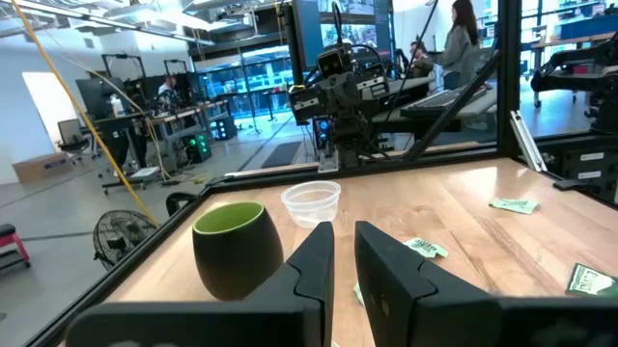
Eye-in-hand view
In a mirrored copy of this image, which would be further right, the green packet at (591, 283) or the green mug?
=> The green mug
If I nudge the green mug horizontally to decrease its separation from the gripper, does it move right or left?
=> Right
